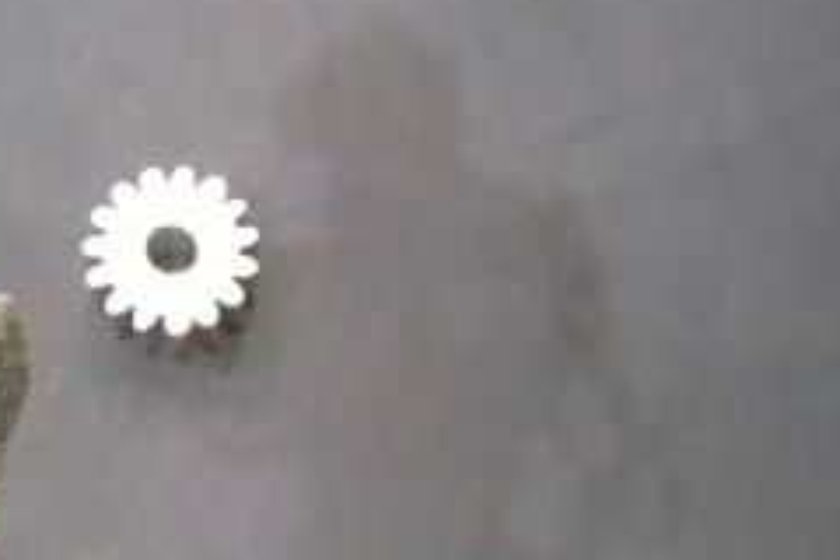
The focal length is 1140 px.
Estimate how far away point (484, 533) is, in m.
0.360
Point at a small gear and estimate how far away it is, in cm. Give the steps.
Pixel: (169, 246)
Edges: (85, 253), (250, 253)
Size in the image = 250 - 85 = 165 px
Physical size ≈ 4.8 cm
Depth = focal length * physical size / size in the image = 1140 * 4.8 / 165 = 33.2 cm
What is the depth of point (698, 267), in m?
0.386
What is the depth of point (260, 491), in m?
0.354
